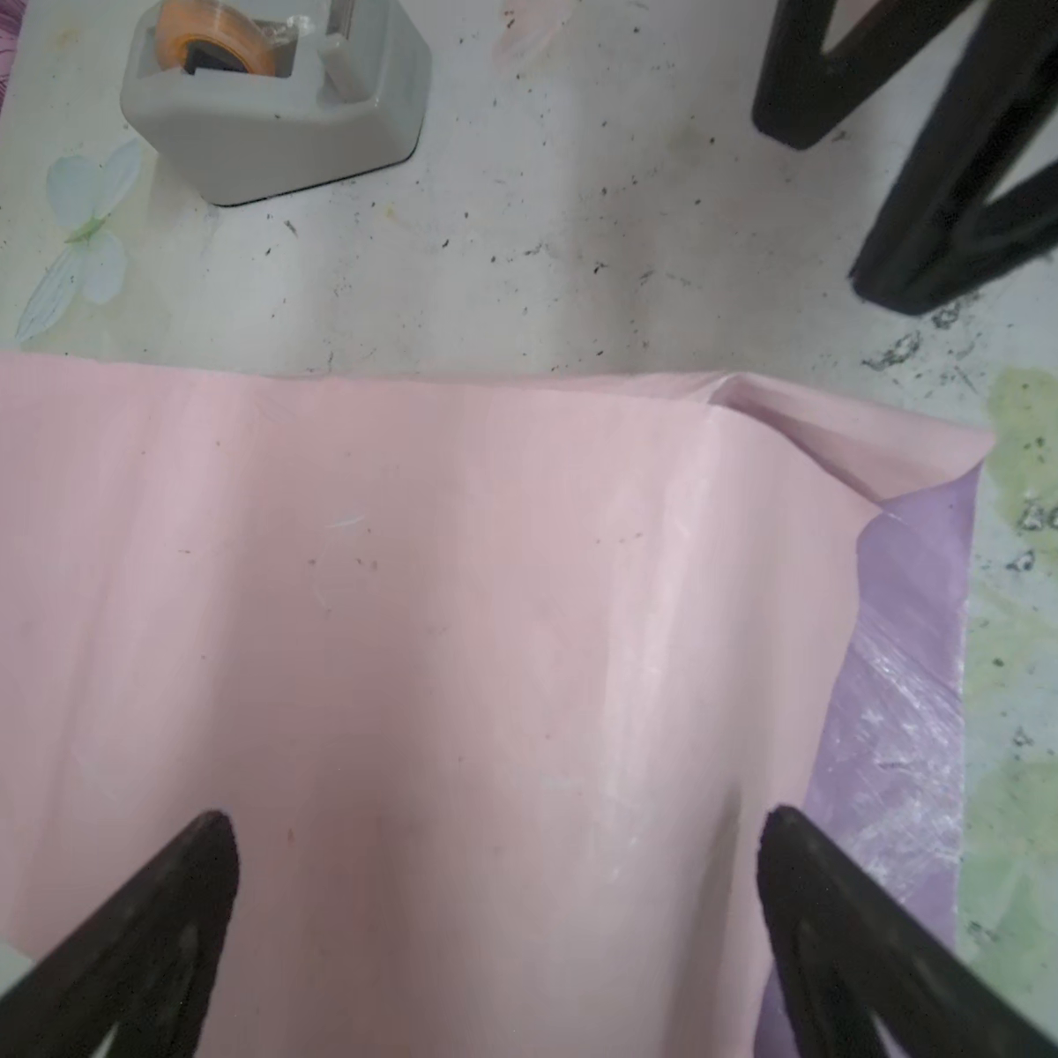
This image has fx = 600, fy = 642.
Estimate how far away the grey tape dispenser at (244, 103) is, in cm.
23.9
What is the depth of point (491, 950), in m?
0.098
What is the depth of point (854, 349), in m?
0.167
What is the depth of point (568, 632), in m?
0.102
